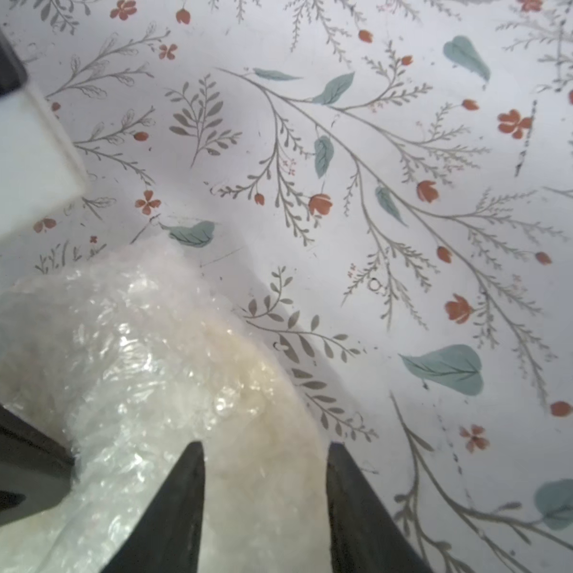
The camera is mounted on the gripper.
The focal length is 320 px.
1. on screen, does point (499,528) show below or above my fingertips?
Point (499,528) appears below the fingertips in the camera image.
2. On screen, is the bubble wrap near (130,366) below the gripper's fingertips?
No.
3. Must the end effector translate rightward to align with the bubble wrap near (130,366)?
no
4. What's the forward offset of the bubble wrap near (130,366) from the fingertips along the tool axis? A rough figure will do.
About 3 centimeters along the axis.
